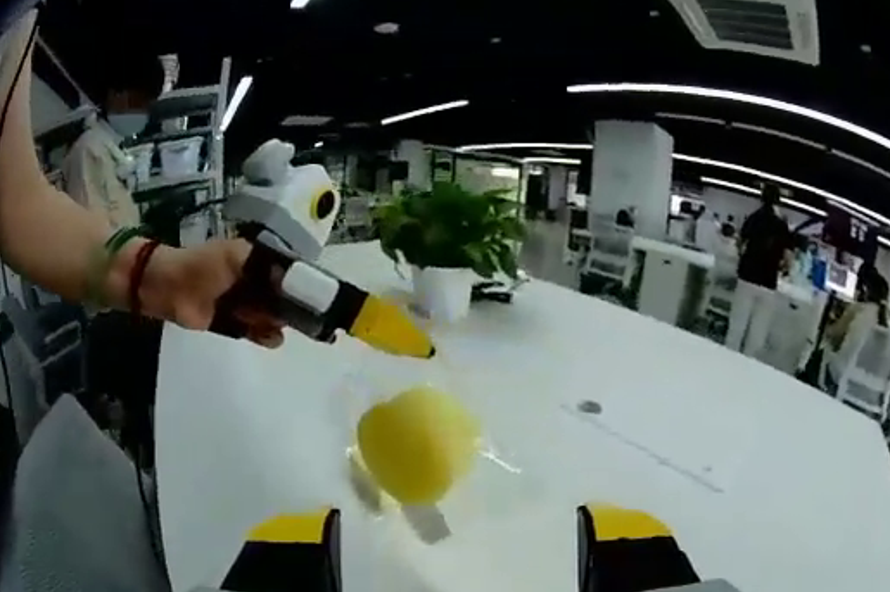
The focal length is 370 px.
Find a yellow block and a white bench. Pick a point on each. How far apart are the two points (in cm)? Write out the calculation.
Yellow block: at (415, 444), depth ≈ 21.8 cm
White bench: at (733, 515), depth ≈ 32.3 cm
Difference in the image plane ≈ 39.5 cm
Depth difference = 32.3 − 21.8 = 10.5 cm
Total distance = √(difference in the image plane² + depth difference²) = √(39.5² + 10.5²) = 40.9 cm
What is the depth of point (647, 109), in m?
3.933
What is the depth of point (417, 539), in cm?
32.2
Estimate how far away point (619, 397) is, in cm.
57.7
